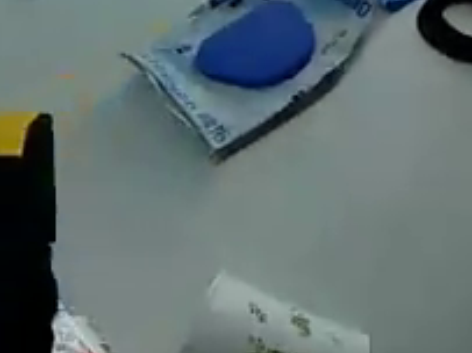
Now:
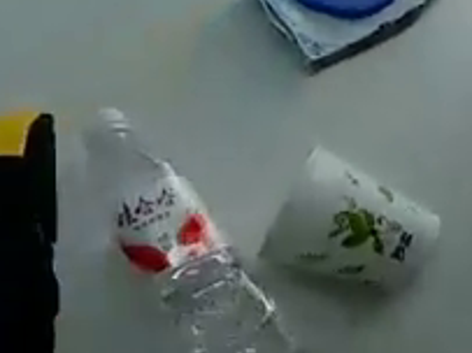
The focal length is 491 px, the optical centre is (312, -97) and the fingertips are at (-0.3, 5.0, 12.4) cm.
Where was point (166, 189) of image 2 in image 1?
[54, 332]
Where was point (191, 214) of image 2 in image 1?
out of view
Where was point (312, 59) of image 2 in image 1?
[216, 147]
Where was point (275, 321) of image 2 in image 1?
out of view
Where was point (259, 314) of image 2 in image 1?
out of view
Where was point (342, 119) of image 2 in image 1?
[253, 220]
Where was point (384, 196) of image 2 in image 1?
[299, 328]
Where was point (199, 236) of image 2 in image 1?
out of view
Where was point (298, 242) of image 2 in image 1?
out of view
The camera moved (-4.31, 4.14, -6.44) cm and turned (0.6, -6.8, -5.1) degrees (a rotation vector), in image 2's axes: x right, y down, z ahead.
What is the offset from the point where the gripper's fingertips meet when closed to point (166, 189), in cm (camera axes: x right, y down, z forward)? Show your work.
Same point in image 1: (54, 332)
Lens distortion: too large to triangulate
Estimated depth: about 20.9 cm
Right of the camera: about -7.4 cm
Down from the camera: about 14.4 cm
Offset = (right, down, depth) - fingertips = (-7.4, 14.4, 20.9) - (-0.3, 5.0, 12.4) = (-7.1, 9.4, 8.5) cm
Would the fingertips close on that exact spot? no
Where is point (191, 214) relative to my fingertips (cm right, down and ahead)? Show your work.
Same point in image 1: out of view, so can't triangulate
Estimated depth: about 19.9 cm
Right of the camera: about -5.9 cm
Down from the camera: about 15.2 cm
Offset = (right, down, depth) - fingertips = (-5.9, 15.2, 19.9) - (-0.3, 5.0, 12.4) = (-5.6, 10.2, 7.5) cm
Would the fingertips close on that exact spot? no
